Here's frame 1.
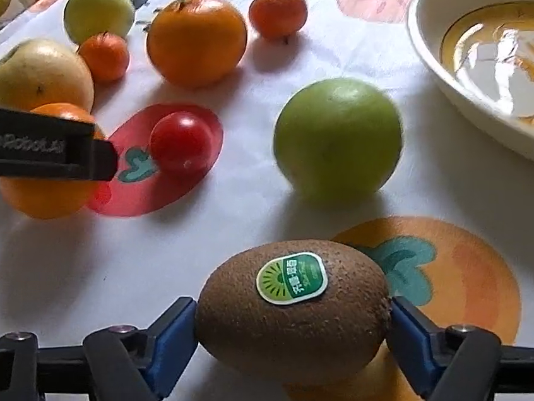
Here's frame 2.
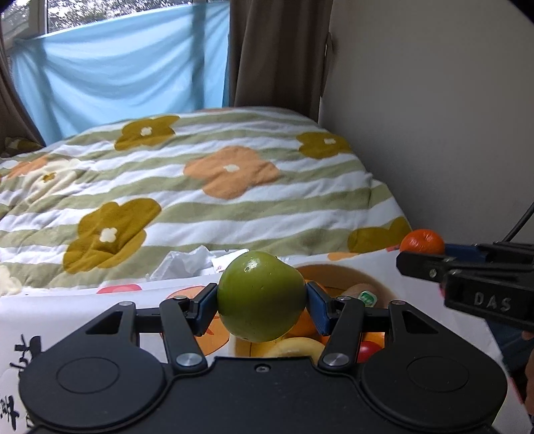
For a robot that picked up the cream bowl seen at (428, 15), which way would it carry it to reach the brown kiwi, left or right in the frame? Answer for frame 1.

left

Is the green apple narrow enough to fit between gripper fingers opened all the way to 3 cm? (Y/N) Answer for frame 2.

N.

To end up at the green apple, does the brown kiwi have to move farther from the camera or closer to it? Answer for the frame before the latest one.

farther

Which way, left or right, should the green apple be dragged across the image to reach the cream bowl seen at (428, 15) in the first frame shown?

right

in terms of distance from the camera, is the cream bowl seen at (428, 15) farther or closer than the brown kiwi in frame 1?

farther

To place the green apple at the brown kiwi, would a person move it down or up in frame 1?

down

